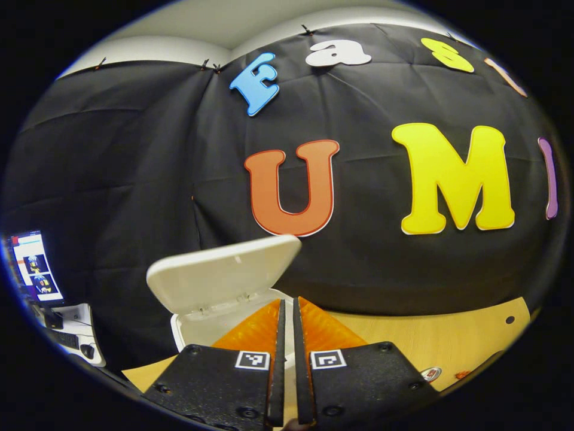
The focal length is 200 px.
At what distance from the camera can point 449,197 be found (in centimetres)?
31.8

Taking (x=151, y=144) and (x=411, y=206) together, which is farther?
(x=151, y=144)

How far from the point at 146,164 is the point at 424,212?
90.3 cm

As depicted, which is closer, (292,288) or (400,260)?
(400,260)

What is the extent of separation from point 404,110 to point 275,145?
0.391 meters

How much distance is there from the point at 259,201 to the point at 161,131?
55.2 centimetres

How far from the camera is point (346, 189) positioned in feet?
1.491

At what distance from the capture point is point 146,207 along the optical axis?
577 millimetres

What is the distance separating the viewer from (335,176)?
0.465 metres

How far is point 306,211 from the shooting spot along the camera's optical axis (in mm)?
505

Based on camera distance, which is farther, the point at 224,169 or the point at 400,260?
the point at 224,169

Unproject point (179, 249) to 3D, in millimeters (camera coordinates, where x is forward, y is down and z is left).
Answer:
(660, 148, 427)

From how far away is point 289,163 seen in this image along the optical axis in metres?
0.522

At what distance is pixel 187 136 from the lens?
0.666 m

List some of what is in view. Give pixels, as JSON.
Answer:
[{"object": "lid", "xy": [222, 272]}]

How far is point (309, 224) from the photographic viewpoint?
0.503m

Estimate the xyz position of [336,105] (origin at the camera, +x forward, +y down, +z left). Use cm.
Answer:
(44.9, -35.9, -13.9)

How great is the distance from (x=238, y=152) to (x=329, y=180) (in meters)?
0.338
